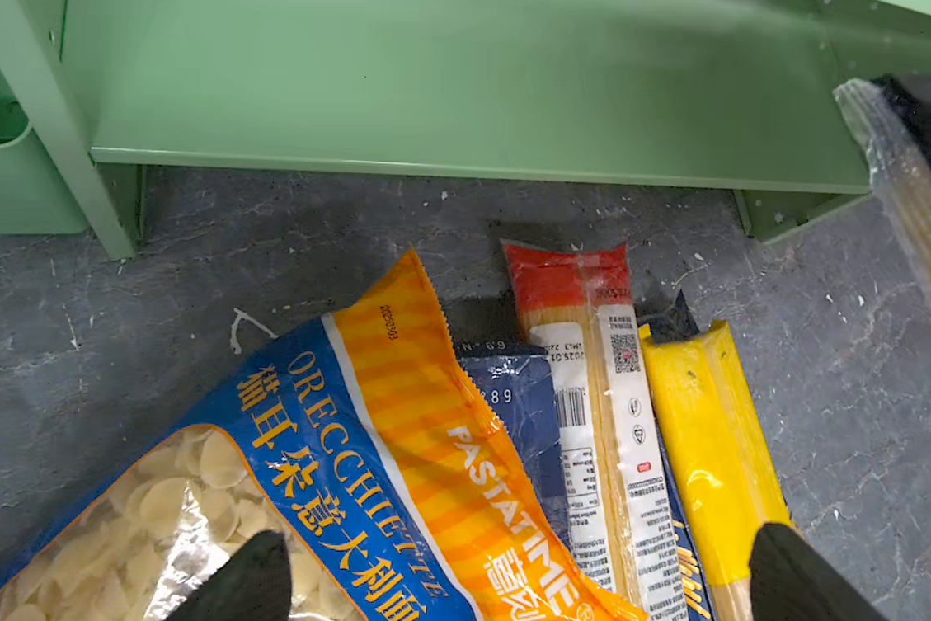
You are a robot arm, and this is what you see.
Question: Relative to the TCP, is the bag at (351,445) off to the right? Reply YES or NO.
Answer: NO.

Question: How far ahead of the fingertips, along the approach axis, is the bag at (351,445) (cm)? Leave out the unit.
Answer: 9.6

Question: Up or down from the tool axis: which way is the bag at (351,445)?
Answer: down

